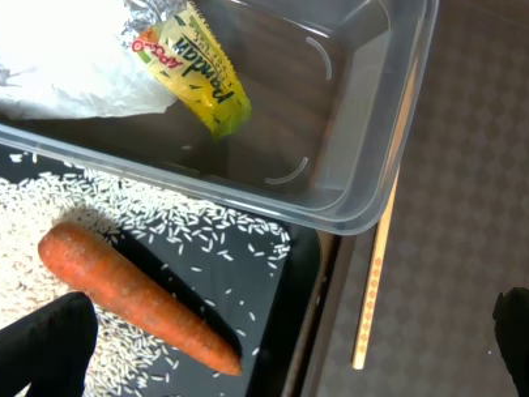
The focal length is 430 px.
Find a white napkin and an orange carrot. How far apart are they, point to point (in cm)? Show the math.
White napkin: at (25, 38), depth ≈ 23.1 cm
Orange carrot: at (89, 265), depth ≈ 22.0 cm
Offset in the image plane ≈ 12.9 cm
Depth offset = 23.1 - 22.0 = 1.1 cm
Distance = √(offset in the image plane² + depth offset²) = √(12.9² + 1.1²) = 12.9 cm
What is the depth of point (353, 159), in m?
0.213
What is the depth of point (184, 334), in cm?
23.9
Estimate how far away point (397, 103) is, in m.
0.195
